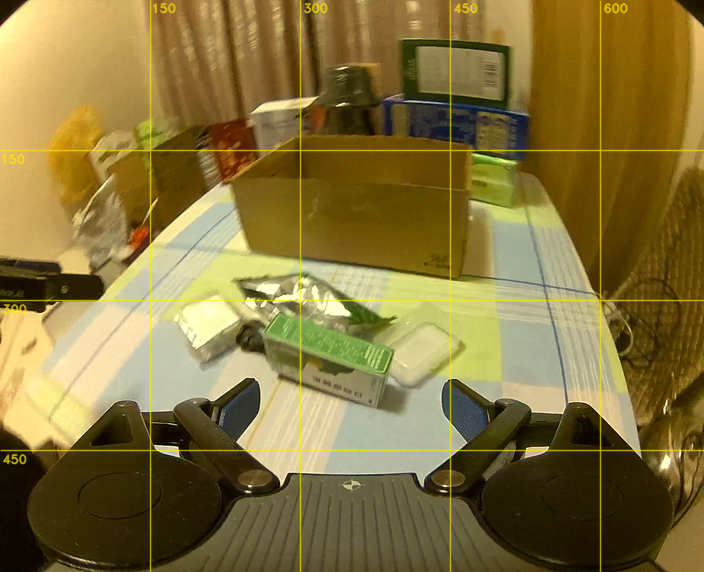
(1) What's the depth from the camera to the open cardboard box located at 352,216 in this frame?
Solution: 418 mm
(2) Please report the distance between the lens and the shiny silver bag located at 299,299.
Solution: 378 mm
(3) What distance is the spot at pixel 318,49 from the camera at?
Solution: 1264 mm
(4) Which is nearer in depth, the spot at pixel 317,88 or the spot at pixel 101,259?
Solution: the spot at pixel 101,259
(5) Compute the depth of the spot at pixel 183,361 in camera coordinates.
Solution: 358 mm
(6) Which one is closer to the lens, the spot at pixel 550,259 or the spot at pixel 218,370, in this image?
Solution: the spot at pixel 218,370
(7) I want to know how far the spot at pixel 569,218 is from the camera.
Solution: 760 mm
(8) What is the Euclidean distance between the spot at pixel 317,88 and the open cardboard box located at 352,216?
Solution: 1397 mm
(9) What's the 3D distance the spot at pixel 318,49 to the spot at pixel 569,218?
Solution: 1369 mm
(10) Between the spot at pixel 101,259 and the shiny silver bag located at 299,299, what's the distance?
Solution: 1120 mm
